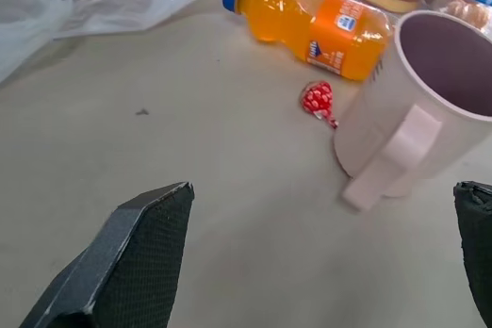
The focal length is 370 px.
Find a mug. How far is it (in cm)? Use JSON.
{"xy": [434, 98], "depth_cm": 18.0}
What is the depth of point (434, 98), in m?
0.180
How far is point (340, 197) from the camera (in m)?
0.243
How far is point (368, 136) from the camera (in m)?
0.221
